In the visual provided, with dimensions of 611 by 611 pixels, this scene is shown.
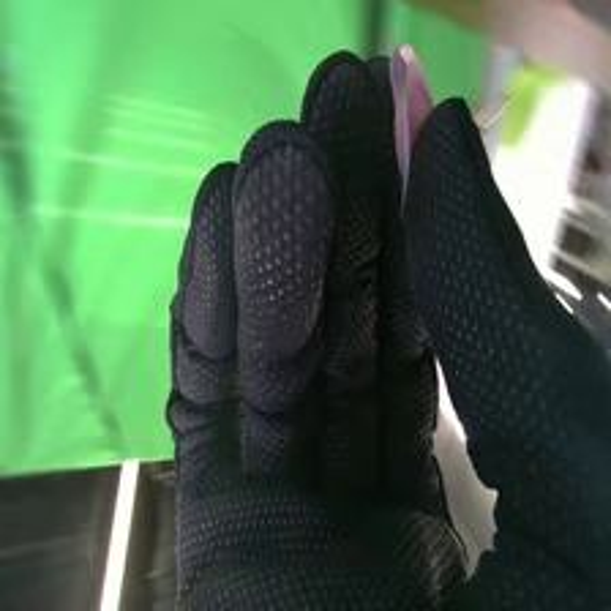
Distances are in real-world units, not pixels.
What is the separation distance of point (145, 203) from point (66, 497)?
152.5 cm

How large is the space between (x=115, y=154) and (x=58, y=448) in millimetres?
636

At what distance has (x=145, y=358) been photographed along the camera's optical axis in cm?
116.2

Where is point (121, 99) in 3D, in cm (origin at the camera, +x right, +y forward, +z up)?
(-56.8, 92.8, 34.9)

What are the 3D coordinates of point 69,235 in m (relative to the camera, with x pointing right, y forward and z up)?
(-0.746, 0.954, 0.119)

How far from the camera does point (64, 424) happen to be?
1075 mm

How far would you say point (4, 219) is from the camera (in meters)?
0.88

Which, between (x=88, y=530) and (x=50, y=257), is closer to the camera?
(x=50, y=257)

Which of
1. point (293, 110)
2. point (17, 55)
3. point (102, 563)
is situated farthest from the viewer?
point (102, 563)

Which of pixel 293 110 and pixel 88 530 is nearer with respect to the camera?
pixel 293 110

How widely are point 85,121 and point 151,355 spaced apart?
1.630ft

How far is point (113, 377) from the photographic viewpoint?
1117mm

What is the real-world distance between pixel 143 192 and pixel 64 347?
1.304 feet

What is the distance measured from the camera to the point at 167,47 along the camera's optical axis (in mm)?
951

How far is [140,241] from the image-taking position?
1.05m

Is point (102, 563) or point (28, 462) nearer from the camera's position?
point (28, 462)

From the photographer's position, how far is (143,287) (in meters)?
1.09

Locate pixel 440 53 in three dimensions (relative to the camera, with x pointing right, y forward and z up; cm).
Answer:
(53.8, 124.7, 57.4)

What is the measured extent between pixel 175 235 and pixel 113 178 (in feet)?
0.70

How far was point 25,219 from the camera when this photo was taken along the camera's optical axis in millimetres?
902

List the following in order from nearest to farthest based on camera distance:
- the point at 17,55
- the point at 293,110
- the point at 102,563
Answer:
the point at 17,55
the point at 293,110
the point at 102,563

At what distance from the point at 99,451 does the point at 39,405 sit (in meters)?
0.21

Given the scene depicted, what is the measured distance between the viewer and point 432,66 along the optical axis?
1.25 meters
